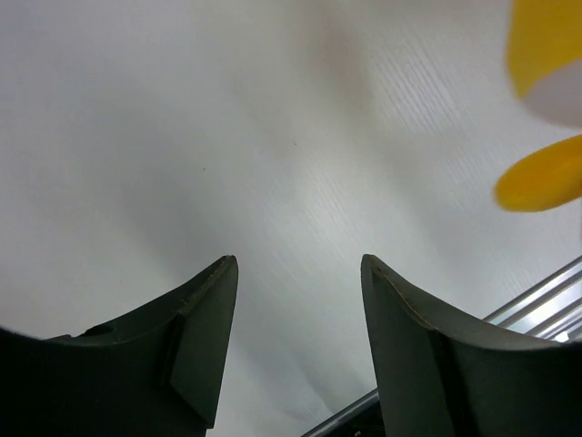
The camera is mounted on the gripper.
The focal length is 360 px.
Prompt: Approach-axis distance from fingertips to the yellow stuffed toy at column 544, row 47, please.
a. 24.9 centimetres b. 13.8 centimetres
Response: a

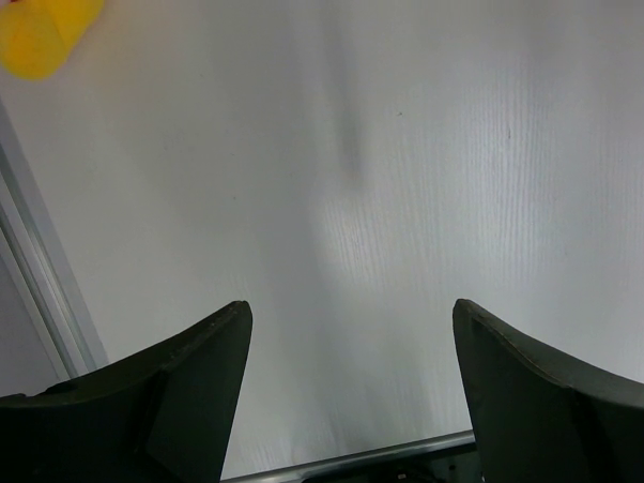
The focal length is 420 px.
Prompt: Approach-axis distance from fingertips to the yellow stuffed toy at column 41, row 31, please.
a. 32.2 centimetres b. 7.5 centimetres c. 3.6 centimetres d. 15.5 centimetres
Response: d

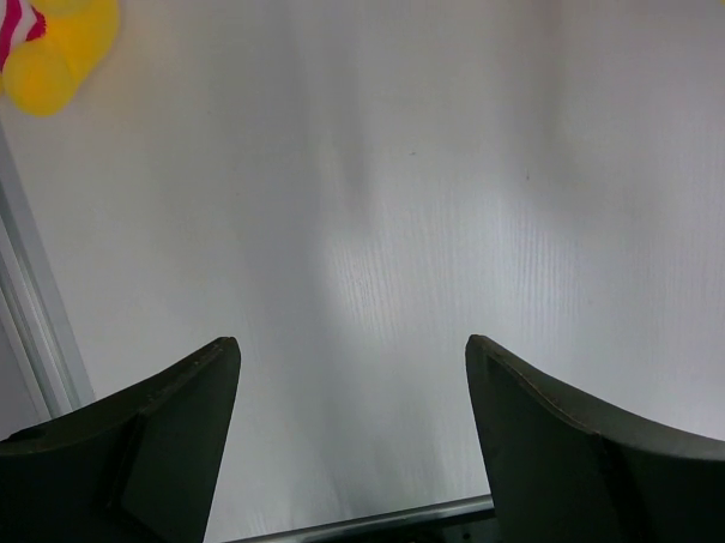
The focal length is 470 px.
Prompt: Approach-axis distance from fingertips to the yellow stuffed toy at column 34, row 48, please.
a. 16.7 centimetres b. 32.0 centimetres
Response: a

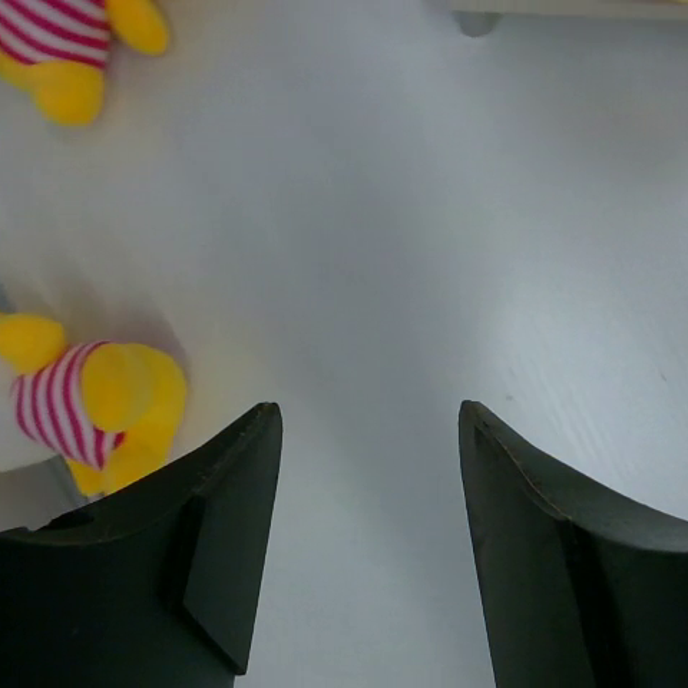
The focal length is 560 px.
Prompt: Approach-axis distance from fingertips to the yellow stuffed toy at column 49, row 46, please.
a. 24.0 centimetres b. 13.6 centimetres
Response: a

